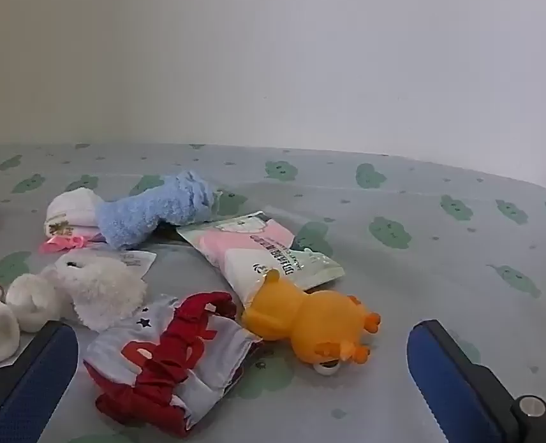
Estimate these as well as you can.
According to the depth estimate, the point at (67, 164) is 55.3cm from the camera.
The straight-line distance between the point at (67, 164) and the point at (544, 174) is 81.3cm.
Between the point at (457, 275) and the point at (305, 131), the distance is 35.1cm.
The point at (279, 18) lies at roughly 52.5cm from the camera.
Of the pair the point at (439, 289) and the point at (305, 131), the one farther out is the point at (305, 131).
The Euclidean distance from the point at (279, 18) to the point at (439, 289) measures 43.3cm.
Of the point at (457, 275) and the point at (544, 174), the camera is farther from the point at (544, 174).
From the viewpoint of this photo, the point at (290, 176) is 53.3cm away.
